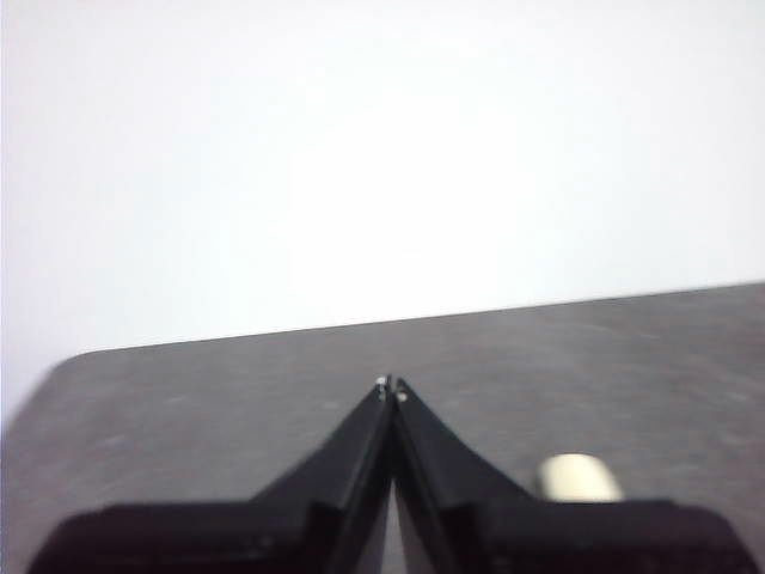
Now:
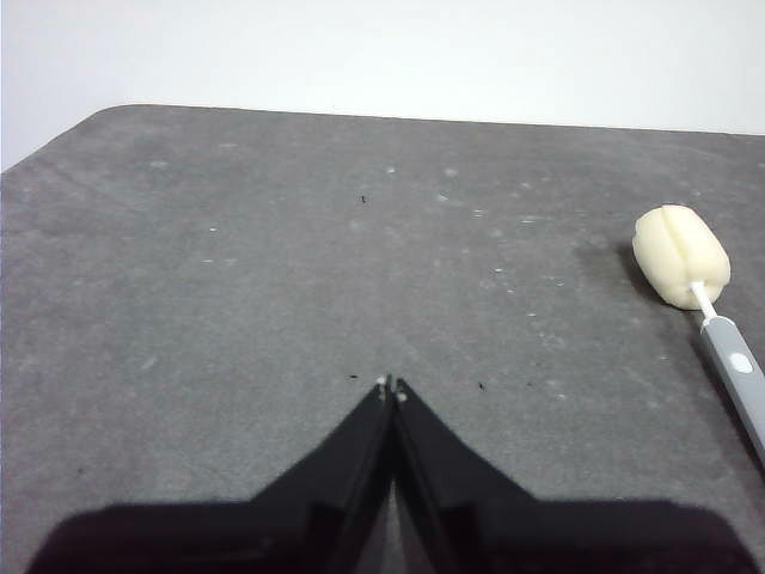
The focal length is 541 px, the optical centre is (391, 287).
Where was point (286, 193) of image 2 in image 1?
[234, 457]
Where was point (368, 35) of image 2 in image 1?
[295, 267]
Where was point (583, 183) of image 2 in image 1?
[498, 389]
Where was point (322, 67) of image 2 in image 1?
[257, 297]
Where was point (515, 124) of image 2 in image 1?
[436, 317]
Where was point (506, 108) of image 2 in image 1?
[425, 304]
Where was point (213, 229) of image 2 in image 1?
hidden
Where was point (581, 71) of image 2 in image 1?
[483, 268]
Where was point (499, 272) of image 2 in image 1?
hidden
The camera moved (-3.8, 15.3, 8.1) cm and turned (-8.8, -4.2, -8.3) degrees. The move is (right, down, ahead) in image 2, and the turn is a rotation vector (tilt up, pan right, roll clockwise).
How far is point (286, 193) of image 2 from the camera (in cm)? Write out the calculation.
Same point in image 1: (234, 457)
Lens distortion: small
Without the rotation = (234, 457) rotated by (8.8, 4.2, 8.3) degrees = (265, 347)
Shift in y = 347 - 193 = 154 px
Pixels from centre = 347 - 287 = 60 px
Depth = (focal length * move down - pixels from centre * move ahead) / shift = (541 * 15.3 - 60 * 8.1) / 154 = (8277.3 - 486) / 154 = 7791.3 / 154 = 50.6 cm
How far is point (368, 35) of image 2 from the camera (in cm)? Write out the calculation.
Same point in image 1: (295, 267)
Lens distortion: small
Without the rotation = (295, 267) rotated by (8.8, 4.2, 8.3) degrees = (344, 173)
Shift in y = 173 - 35 = 138 px
Pixels from centre = 173 - 287 = -114 px
Depth = (focal length * move down - pixels from centre * move ahead) / shift = (541 * 15.3 - (-114) * 8.1) / 138 = (8277.3 - (-923.4)) / 138 = 9200.7 / 138 = 66.7 cm
